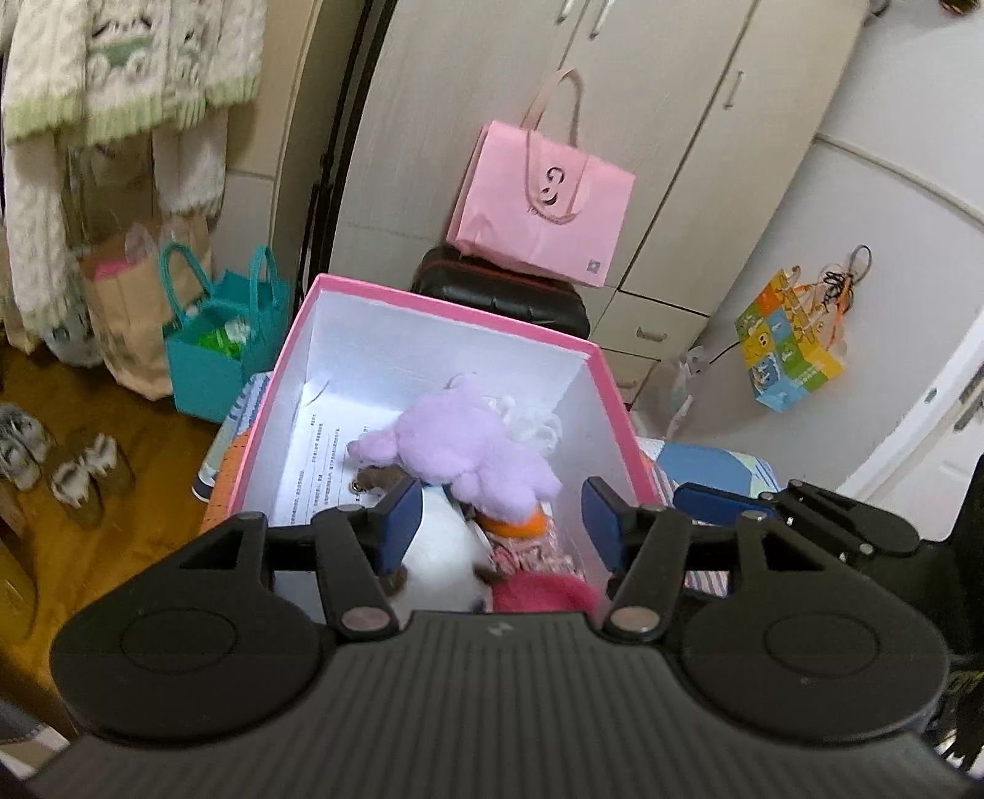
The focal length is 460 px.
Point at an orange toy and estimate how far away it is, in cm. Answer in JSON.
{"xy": [538, 525], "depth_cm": 27.3}
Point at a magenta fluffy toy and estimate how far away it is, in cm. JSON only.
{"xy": [449, 439], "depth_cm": 25.8}
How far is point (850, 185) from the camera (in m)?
0.796
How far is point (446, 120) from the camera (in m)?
0.798
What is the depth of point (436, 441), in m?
0.256
